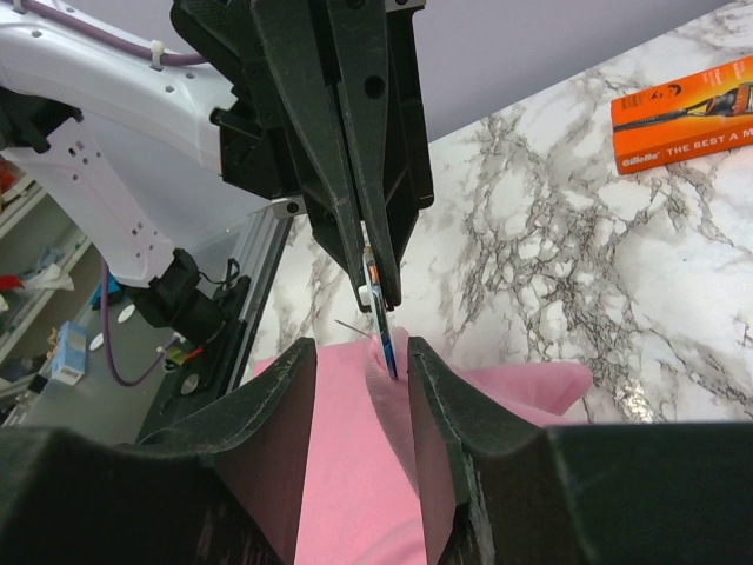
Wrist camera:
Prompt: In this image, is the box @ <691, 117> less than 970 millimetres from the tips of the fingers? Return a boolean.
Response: True

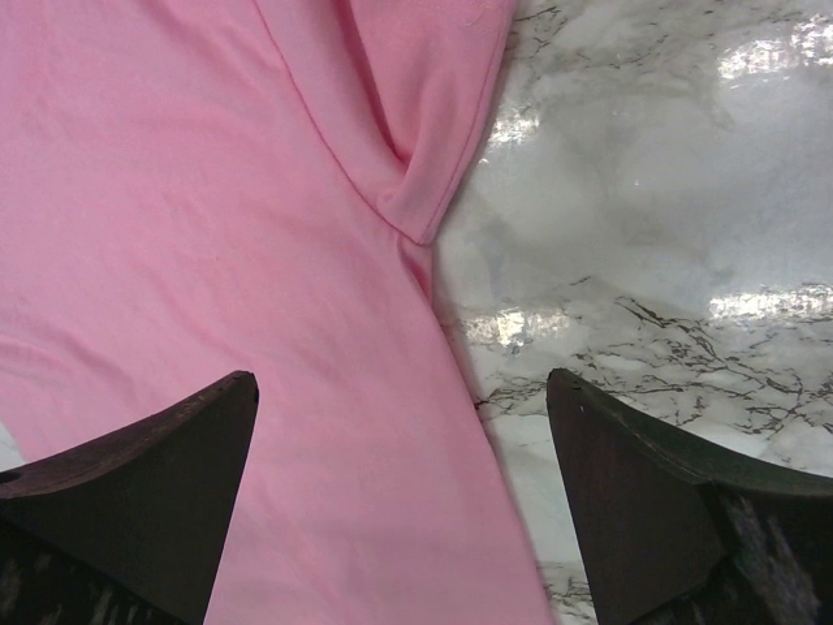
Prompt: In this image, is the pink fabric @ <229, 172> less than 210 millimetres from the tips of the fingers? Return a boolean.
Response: True

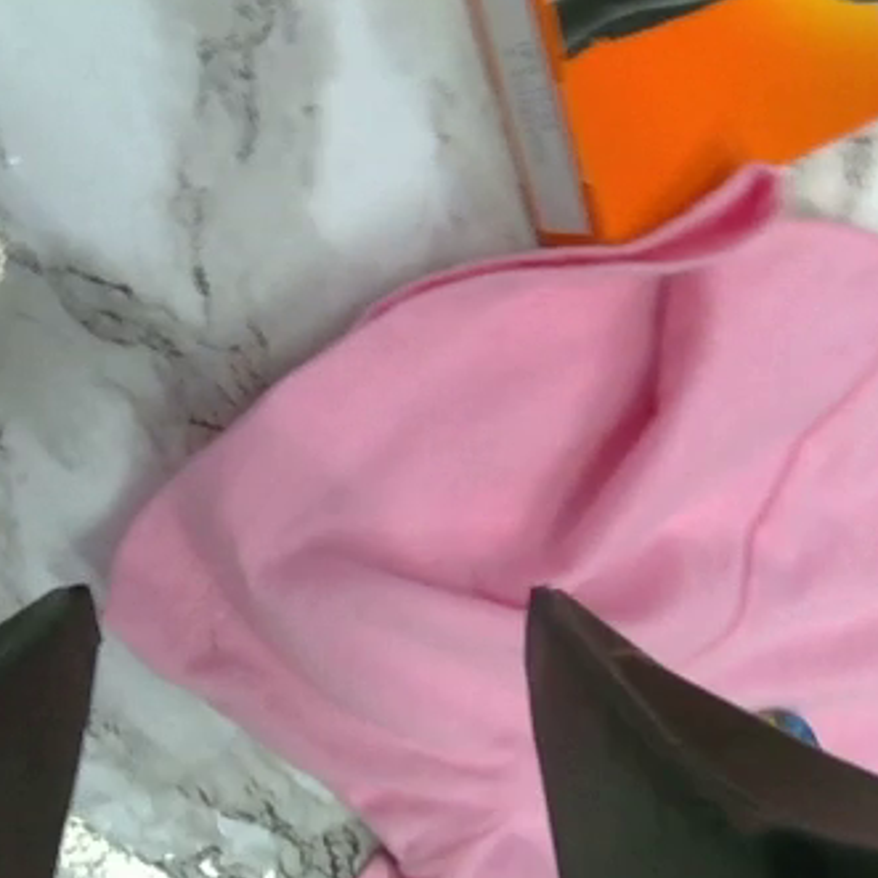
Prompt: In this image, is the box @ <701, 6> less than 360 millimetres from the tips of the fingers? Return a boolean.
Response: True

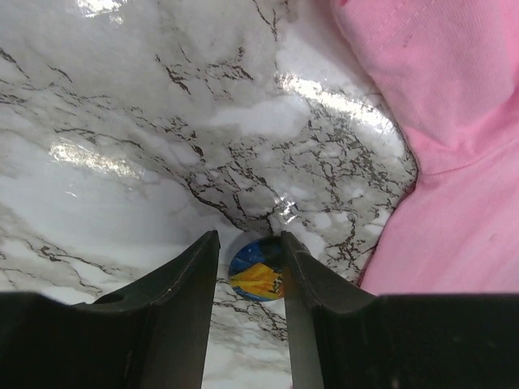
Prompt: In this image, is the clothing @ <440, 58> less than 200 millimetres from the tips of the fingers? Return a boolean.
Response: True

